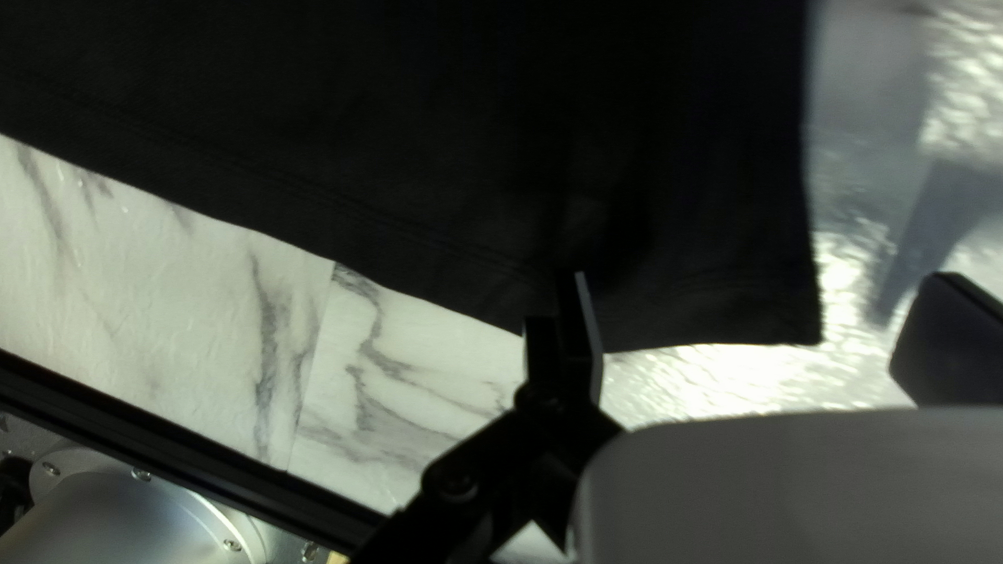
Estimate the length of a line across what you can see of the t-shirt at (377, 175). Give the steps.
Real size ≈ 21.1 cm
Edges: (106, 175), (801, 175)
Size in pixels = 801 - 106 = 695 px
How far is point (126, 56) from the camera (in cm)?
16.4
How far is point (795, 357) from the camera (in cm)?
17.2
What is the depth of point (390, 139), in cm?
16.0
